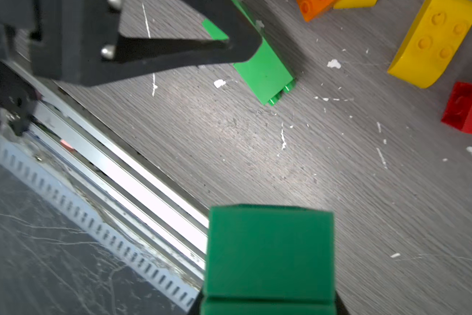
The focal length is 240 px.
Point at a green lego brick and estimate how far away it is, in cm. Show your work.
Position in the image: (269, 244)
Edge pixels: (207, 250), (333, 256)
Size in pixels = sqrt((333 - 207)^2 + (256 - 250)^2) = 126 px
Real size: about 3.3 cm
Depth = focal length * real size / size in pixels = 240 * 3.3 / 126 = 6.3 cm
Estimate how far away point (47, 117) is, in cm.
28.1
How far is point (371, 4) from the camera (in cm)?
18.8
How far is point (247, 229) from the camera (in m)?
0.064
